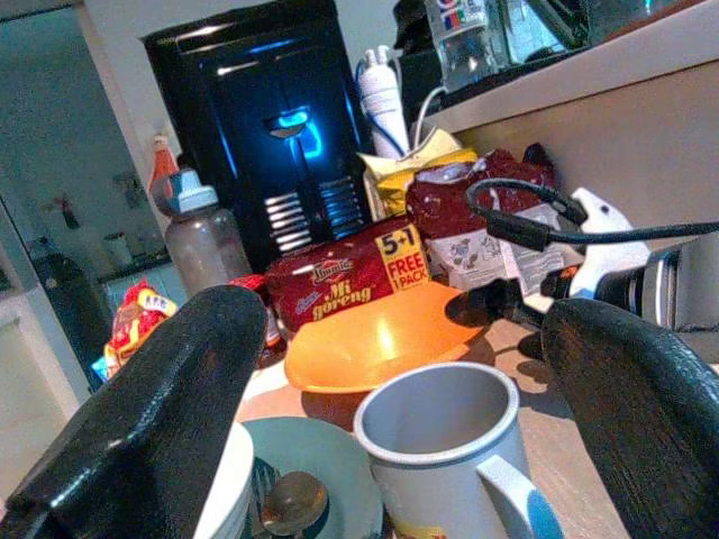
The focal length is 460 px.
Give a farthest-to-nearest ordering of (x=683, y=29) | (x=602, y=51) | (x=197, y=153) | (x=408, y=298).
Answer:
(x=197, y=153) > (x=408, y=298) > (x=602, y=51) > (x=683, y=29)

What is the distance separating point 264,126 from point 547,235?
49.2cm

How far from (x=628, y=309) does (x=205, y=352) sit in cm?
22.7

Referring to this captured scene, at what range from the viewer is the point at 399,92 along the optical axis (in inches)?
27.65

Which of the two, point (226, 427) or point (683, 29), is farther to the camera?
point (683, 29)

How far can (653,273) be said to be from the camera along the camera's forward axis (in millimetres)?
223

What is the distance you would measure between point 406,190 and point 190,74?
32.0 cm

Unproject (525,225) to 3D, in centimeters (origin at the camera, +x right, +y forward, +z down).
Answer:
(8.4, 23.5, -2.2)

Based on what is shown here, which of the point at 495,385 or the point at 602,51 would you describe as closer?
the point at 495,385

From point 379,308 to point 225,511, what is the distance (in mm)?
284

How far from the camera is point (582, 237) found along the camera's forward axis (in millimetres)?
229

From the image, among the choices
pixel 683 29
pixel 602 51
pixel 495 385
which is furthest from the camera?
pixel 602 51

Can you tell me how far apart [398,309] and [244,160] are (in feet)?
1.029

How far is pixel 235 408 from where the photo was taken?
8.7 cm

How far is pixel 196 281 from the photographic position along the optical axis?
58.2 centimetres

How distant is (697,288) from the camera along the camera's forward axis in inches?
7.97

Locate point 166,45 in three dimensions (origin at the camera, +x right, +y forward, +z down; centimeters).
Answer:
(-24.6, 57.7, -28.2)

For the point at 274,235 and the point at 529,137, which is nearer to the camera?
the point at 529,137

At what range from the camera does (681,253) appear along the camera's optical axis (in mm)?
216

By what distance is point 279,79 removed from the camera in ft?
2.054

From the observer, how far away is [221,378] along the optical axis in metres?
0.078

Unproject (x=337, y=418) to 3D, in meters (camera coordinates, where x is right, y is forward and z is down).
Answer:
(-0.019, 0.358, 0.117)

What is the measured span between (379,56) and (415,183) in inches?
10.79
